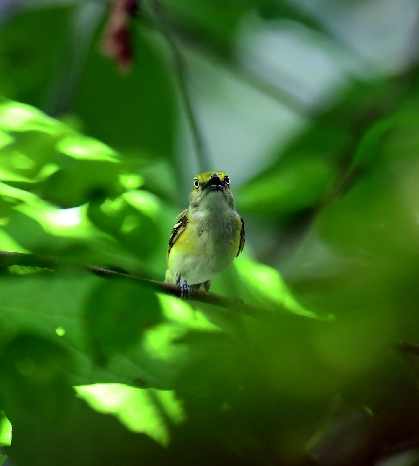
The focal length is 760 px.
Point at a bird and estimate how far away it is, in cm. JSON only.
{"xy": [205, 234], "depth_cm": 49.6}
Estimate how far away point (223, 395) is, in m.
0.318
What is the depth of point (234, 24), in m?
0.575
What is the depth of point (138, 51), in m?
0.573
